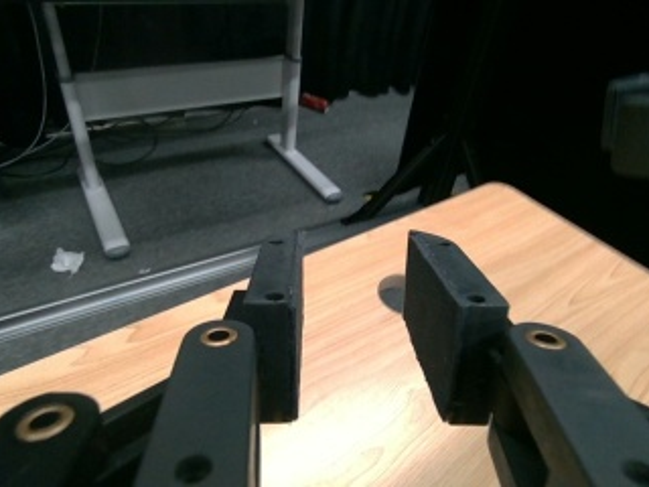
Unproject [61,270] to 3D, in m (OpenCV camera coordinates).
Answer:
(-0.723, 0.075, 1.187)

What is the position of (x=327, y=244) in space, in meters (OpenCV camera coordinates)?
(0.008, 0.003, 1.380)

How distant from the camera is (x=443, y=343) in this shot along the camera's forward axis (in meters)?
0.081

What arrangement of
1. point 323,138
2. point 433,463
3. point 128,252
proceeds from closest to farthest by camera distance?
point 433,463 < point 128,252 < point 323,138

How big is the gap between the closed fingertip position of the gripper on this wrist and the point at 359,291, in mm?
284

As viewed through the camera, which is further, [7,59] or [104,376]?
[7,59]

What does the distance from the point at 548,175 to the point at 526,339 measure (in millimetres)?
1288

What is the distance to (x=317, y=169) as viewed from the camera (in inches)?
66.57

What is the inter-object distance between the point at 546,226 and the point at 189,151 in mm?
1525

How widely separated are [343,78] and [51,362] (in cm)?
219.0

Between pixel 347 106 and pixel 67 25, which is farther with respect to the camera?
pixel 347 106

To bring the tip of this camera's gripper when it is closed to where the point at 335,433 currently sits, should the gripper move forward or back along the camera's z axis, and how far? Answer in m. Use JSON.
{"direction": "forward", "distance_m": 0.179}

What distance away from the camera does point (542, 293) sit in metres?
0.420

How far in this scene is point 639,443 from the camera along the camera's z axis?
0.049m

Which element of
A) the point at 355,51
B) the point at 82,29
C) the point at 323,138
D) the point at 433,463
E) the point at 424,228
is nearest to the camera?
the point at 433,463

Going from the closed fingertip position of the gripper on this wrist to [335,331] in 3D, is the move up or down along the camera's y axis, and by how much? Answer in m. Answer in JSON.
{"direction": "down", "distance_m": 0.064}

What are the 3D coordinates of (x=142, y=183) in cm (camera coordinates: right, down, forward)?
(-64.8, -21.4, 155.2)

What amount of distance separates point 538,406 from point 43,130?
1.933m

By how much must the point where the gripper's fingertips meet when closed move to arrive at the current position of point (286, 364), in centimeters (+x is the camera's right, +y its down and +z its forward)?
(-1.3, 1.4, -3.7)

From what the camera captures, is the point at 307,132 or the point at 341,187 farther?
the point at 307,132

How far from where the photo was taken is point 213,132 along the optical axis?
1.895 meters

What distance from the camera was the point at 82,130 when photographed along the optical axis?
4.336 ft

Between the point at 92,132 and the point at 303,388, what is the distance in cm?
182.6

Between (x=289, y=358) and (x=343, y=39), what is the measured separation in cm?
228.7

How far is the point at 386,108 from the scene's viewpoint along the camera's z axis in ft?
7.588

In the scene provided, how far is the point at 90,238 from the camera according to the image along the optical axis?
1306 millimetres

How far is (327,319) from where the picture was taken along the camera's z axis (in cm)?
36.6
